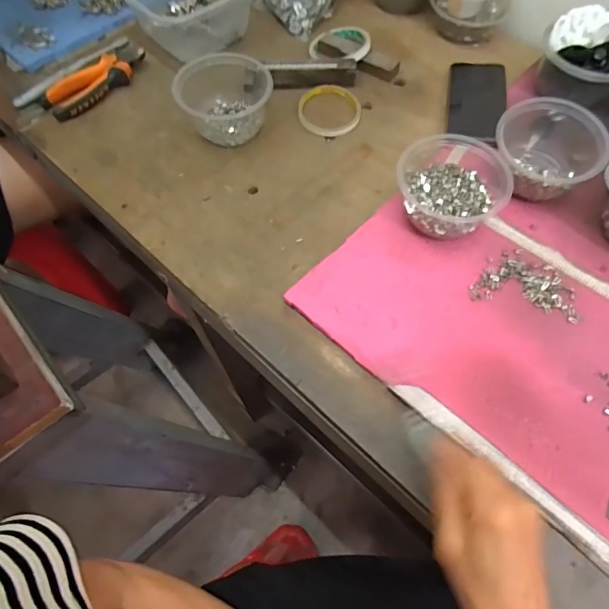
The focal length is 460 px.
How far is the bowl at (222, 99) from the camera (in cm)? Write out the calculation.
Edges: (171, 90), (272, 90)
Real size across the view ~ 12.7 cm
Size in the image = 272 - 171 = 101 px
Distance = focal length * real size / size in the image = 460 * 12.7 / 101 = 57.8 cm
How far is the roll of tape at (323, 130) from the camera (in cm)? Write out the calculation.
Edges: (297, 111), (361, 111)
Real size across the view ~ 8.6 cm
Size in the image = 361 - 297 = 64 px
Distance = focal length * real size / size in the image = 460 * 8.6 / 64 = 61.8 cm
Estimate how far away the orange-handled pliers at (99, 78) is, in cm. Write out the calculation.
Edges: (45, 108), (144, 52)
Real size across the view ~ 15.4 cm
Size in the image = sqrt((144 - 45)**2 + (108 - 52)**2) = 114 px
Distance = focal length * real size / size in the image = 460 * 15.4 / 114 = 62.1 cm
